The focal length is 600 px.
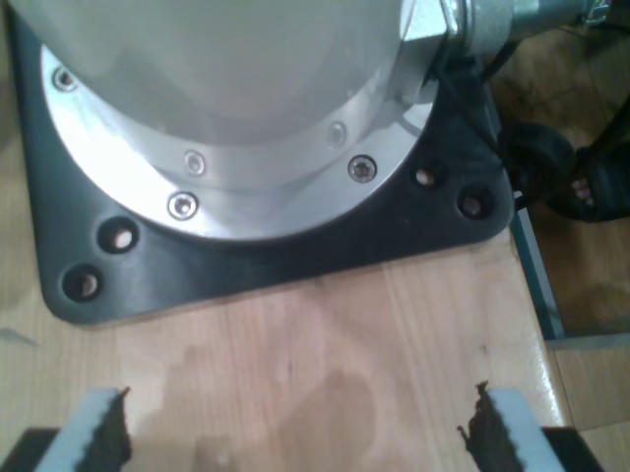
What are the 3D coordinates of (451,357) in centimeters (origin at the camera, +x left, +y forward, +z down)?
(-4.3, 19.0, 3.7)

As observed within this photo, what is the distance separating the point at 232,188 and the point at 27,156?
91 mm

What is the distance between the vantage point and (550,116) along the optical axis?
1.00m

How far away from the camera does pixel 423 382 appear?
0.619ft

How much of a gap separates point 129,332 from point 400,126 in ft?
0.34

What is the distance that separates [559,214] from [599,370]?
0.830 feet

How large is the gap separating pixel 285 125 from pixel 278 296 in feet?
0.30

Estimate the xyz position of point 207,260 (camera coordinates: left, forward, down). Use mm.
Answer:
(32, 175, 6)

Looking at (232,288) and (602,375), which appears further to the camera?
(602,375)

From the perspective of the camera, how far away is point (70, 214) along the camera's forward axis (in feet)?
0.62

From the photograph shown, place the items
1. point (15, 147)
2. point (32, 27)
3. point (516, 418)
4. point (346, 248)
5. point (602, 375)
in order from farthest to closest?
point (602, 375) > point (15, 147) > point (346, 248) > point (516, 418) > point (32, 27)

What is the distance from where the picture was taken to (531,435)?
108 mm

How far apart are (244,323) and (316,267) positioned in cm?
3.5

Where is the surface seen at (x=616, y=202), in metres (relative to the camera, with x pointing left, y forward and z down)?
(-0.491, 0.989, -0.063)

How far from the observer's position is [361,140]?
139 mm

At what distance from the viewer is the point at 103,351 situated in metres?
0.19

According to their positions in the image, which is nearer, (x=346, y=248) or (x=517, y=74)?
(x=346, y=248)

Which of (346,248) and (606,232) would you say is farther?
(606,232)

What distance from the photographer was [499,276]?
0.19m

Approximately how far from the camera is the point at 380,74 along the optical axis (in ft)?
0.36

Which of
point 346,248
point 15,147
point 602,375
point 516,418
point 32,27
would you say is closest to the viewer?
point 32,27

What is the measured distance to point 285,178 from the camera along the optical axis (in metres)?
0.14

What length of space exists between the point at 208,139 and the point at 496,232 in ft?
0.38
